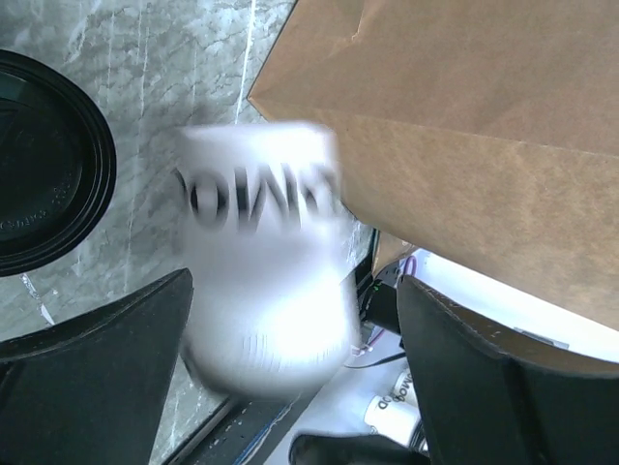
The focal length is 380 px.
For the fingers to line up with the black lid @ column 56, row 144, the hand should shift 11.4 centimetres left.
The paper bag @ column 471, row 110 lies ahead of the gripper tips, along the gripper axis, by 8.9 centimetres.
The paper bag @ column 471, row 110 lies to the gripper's right.
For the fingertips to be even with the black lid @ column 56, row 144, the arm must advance 6.3 centimetres.
